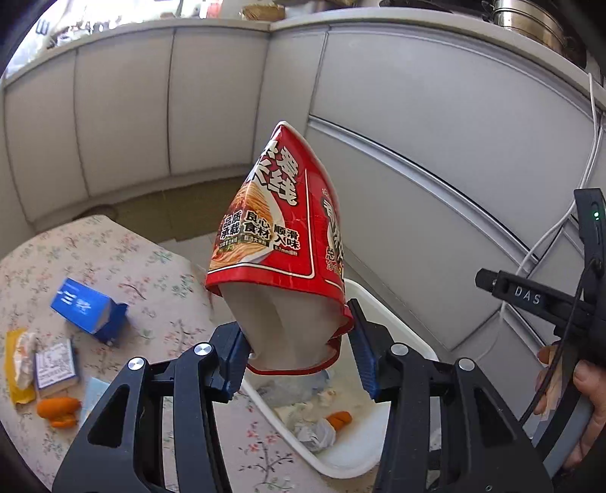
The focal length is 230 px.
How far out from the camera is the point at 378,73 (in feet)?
1.39

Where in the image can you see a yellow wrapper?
(17, 364)

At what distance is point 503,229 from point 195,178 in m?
1.13

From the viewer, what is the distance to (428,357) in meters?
0.27

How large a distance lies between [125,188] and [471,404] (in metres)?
1.14

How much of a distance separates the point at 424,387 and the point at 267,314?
6.1cm

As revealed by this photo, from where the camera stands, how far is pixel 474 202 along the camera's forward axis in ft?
1.17

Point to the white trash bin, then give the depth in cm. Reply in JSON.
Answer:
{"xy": [379, 315], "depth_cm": 32.8}

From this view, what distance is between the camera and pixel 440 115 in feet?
1.15

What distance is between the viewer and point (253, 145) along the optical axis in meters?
1.02

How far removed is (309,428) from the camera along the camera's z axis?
316 millimetres

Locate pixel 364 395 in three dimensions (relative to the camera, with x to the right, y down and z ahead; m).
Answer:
(0.128, 0.308, 0.408)

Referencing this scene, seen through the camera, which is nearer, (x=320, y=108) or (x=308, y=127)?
(x=320, y=108)

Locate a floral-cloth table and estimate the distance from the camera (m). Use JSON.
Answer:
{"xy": [114, 258], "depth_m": 0.296}

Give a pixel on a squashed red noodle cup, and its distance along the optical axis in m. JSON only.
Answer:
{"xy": [280, 220], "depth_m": 0.086}

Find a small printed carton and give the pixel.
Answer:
(55,364)

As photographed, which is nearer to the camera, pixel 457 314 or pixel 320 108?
pixel 457 314

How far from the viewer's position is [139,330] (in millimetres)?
224

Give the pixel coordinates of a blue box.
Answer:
(89, 309)

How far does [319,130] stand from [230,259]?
68.3 centimetres

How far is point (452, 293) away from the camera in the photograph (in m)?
0.44

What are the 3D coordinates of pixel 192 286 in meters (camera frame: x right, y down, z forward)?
(-0.155, 0.054, 0.301)

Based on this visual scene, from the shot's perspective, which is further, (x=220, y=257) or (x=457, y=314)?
(x=457, y=314)
